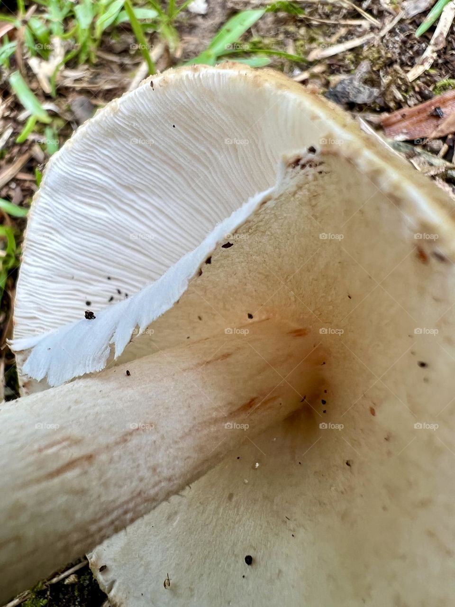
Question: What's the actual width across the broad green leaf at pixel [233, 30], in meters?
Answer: 0.007m

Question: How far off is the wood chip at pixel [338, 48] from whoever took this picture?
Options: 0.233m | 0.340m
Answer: 0.233m

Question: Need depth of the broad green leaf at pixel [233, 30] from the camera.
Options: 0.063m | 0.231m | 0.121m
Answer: 0.231m

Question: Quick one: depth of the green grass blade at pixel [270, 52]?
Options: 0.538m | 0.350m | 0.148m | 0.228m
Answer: 0.228m

